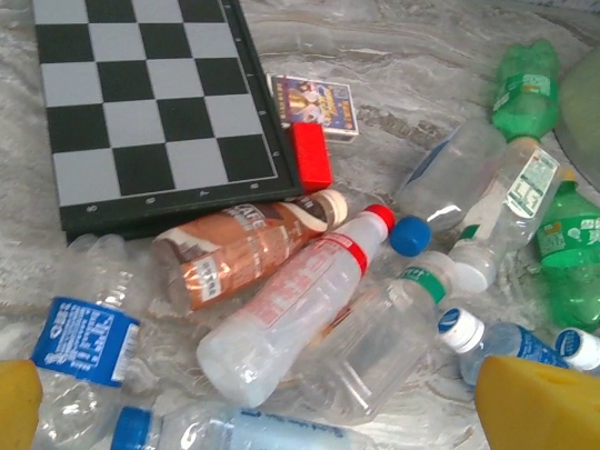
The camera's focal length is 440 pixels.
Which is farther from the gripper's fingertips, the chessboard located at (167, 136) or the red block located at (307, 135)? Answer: the red block
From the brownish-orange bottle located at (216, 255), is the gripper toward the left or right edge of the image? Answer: right
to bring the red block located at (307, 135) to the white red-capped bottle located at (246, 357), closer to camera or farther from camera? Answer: closer
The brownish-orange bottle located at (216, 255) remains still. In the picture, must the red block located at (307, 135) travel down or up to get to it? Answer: down
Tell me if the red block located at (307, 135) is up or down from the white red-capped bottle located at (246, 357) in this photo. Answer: up
